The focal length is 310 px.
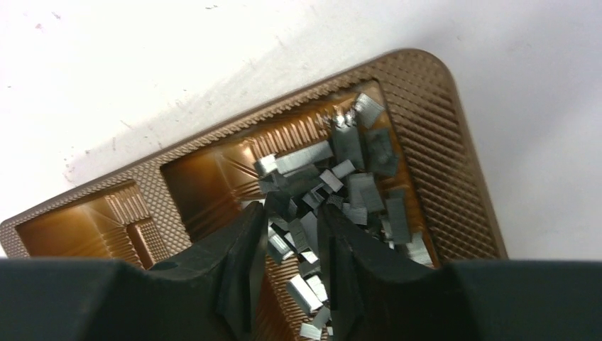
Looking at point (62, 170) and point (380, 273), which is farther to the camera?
point (62, 170)

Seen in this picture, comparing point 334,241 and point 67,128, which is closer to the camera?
point 334,241

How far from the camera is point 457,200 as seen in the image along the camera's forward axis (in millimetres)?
103

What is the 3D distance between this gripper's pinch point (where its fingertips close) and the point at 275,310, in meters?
0.068

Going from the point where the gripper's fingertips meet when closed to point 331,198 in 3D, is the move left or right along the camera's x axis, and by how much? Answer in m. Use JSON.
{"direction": "right", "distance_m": 0.019}

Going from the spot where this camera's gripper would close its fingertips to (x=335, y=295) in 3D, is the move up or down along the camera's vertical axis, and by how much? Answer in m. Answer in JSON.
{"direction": "down", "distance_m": 0.027}

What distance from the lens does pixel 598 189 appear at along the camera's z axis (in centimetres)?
12.7

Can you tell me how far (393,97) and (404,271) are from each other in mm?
56

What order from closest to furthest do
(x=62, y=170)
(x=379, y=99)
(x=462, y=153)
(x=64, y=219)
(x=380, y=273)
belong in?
(x=380, y=273) < (x=462, y=153) < (x=379, y=99) < (x=64, y=219) < (x=62, y=170)

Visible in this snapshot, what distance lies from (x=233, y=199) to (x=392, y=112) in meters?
0.103

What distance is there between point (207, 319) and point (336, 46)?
12.5 cm

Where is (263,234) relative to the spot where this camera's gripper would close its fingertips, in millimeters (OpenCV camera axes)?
(-14, 12, -5)

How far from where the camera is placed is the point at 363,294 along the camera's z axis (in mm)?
66

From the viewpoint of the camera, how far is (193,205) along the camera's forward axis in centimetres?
14.4

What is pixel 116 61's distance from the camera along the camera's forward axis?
0.586 ft

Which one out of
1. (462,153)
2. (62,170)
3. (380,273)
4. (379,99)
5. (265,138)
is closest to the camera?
(380,273)

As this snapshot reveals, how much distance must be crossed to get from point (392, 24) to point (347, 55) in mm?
23

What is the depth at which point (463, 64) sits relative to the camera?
0.130m

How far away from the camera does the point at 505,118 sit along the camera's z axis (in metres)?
0.130

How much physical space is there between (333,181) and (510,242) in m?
0.087

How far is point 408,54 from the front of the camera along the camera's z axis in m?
0.094

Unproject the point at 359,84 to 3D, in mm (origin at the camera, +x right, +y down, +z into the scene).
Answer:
(20, -29, 103)

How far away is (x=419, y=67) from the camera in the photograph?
9.4 cm

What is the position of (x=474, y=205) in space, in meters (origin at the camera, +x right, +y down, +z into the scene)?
(0.058, 0.012, 0.101)

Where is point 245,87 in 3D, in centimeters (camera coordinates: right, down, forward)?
(-2.8, -4.3, 16.1)

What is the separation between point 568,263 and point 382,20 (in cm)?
12.7

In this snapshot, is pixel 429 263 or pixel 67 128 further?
pixel 67 128
